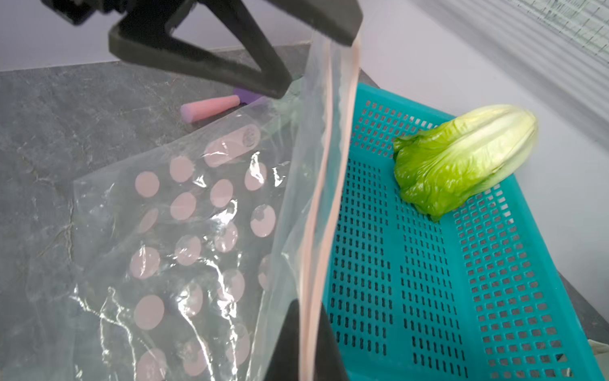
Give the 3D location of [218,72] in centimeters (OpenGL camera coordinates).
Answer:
(-3.8, 4.8, -11.4)

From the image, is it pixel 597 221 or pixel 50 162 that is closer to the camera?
pixel 50 162

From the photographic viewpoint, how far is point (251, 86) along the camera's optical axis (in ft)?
0.407

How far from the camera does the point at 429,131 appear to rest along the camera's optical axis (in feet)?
1.322

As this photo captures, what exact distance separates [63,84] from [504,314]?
647 millimetres

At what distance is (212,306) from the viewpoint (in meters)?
0.289

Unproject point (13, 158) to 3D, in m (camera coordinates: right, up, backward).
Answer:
(-0.335, 0.035, -0.307)

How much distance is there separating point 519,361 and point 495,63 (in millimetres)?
404

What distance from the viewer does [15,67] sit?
388mm

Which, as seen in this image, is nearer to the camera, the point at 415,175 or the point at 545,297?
the point at 545,297

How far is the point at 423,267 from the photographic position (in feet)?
1.273

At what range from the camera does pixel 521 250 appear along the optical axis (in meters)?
0.333

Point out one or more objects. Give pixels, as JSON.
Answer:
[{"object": "clear zipper bag", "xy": [186, 242]}]

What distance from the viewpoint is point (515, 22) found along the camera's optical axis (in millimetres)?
409

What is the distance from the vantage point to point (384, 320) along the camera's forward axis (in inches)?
13.05

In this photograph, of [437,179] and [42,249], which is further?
[437,179]

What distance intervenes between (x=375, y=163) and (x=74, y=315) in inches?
16.50

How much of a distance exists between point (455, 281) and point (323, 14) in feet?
1.325
